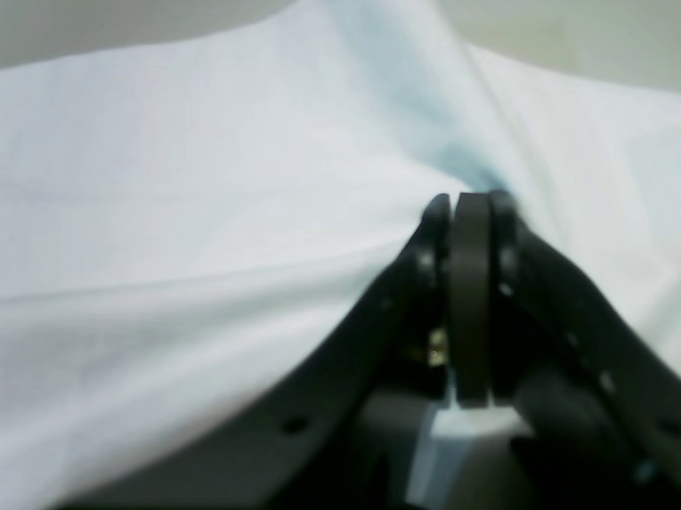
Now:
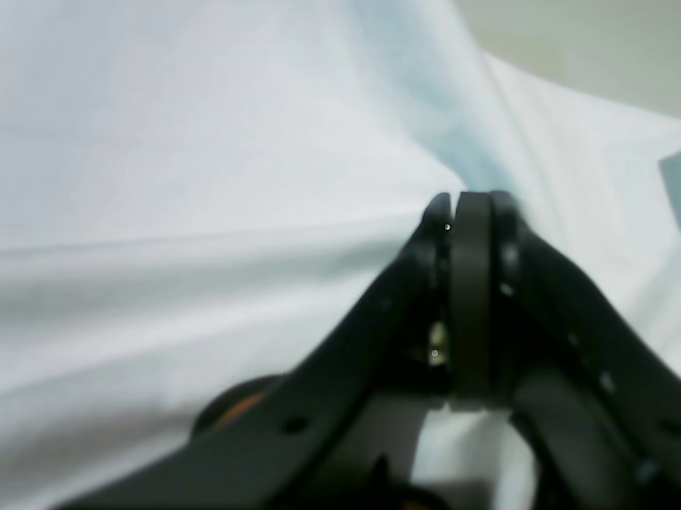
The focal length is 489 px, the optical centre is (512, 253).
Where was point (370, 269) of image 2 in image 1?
hidden
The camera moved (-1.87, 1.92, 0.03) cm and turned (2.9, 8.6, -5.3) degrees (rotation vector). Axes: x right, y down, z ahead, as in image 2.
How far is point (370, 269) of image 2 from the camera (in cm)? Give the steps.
Match in image 1: hidden, so can't triangulate
Estimated depth ≈ 15.0 cm
